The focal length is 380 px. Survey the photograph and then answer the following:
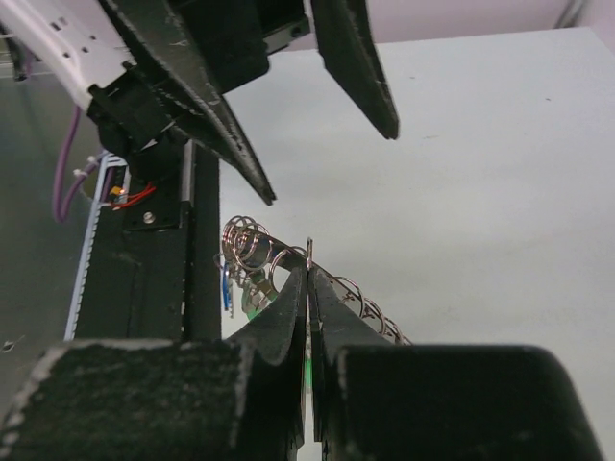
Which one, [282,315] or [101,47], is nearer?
[282,315]

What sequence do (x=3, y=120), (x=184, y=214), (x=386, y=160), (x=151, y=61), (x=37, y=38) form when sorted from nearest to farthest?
(x=151, y=61), (x=37, y=38), (x=184, y=214), (x=386, y=160), (x=3, y=120)

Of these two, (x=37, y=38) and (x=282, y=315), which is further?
(x=37, y=38)

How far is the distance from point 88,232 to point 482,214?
507 millimetres

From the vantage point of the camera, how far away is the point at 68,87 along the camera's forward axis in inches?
15.66

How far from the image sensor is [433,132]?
564 mm

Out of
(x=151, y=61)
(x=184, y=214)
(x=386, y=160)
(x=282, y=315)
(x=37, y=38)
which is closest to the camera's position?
(x=282, y=315)

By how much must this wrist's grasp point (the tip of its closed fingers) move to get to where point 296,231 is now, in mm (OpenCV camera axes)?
(-18, -18, 327)

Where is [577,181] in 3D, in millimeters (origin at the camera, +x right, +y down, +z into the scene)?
(367, -71, 514)

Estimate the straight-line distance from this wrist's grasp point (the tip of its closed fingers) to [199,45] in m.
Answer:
0.13

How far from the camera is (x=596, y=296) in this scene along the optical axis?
1.401ft

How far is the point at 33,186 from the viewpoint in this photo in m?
0.52

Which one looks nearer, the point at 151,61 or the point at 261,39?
the point at 151,61

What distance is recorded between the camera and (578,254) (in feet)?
1.49

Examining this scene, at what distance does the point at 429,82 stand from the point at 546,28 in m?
0.34

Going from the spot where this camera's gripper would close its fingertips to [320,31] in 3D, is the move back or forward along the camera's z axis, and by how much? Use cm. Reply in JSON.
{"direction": "forward", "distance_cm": 3.4}

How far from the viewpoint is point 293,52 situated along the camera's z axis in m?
0.68

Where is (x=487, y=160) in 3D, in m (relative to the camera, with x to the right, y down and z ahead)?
(0.252, -0.103, 0.535)

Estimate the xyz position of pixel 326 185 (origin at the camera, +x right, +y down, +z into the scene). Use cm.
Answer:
(1.9, -6.4, 51.5)

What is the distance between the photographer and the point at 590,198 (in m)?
0.50

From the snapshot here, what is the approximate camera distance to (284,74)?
0.65 metres

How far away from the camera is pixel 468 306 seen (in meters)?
0.42

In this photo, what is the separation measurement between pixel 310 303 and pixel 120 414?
7.7 centimetres

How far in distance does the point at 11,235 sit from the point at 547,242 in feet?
2.23

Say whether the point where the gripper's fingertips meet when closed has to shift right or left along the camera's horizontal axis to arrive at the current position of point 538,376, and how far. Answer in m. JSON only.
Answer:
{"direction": "right", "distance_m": 0.021}

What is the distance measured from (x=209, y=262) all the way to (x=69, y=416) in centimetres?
44.2

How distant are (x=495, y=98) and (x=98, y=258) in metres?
0.63
